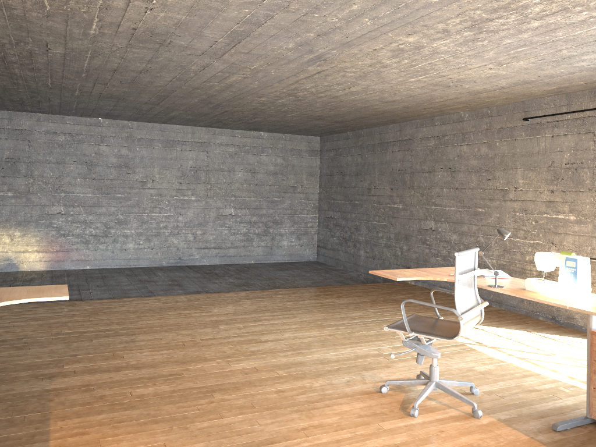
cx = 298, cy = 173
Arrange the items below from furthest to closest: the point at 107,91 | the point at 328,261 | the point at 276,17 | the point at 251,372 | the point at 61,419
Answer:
the point at 328,261, the point at 107,91, the point at 251,372, the point at 276,17, the point at 61,419

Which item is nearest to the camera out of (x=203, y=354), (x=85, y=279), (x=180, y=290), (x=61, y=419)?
(x=61, y=419)

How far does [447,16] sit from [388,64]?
4.29 feet

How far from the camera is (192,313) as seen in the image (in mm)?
5572

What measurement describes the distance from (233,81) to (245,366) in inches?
115

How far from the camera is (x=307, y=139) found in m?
10.7

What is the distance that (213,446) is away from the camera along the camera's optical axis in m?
2.71

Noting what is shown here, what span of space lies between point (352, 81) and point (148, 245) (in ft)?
18.3

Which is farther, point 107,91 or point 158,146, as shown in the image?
point 158,146

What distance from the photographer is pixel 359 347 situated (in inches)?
178

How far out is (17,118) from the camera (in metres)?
8.39

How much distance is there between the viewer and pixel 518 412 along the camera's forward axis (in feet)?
10.7

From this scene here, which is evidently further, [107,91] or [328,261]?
[328,261]

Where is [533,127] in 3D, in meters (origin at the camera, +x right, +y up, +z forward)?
(2.74, 0.54, 5.98)

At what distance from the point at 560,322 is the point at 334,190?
5216 mm

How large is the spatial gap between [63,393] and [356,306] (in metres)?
3.60

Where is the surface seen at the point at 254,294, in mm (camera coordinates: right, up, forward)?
(-570, -1572, 6664)

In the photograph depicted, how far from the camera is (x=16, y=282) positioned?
7403 millimetres

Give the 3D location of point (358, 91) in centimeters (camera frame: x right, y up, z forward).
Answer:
(69, 93, 586)

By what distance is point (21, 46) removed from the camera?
4.38 m

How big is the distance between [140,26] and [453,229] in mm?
5060

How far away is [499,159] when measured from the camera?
642 centimetres

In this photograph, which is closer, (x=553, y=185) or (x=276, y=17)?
(x=276, y=17)
